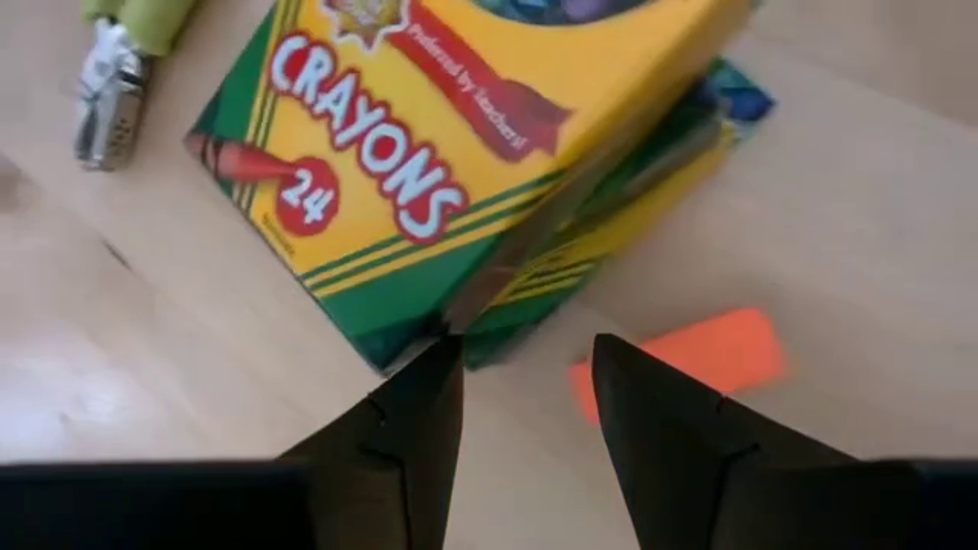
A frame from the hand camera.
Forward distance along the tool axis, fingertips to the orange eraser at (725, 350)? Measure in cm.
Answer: 2.4 centimetres
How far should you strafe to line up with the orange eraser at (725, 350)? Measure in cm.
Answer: 5.5 centimetres to the right
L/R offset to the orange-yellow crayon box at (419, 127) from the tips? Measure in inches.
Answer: 0.9 inches to the left
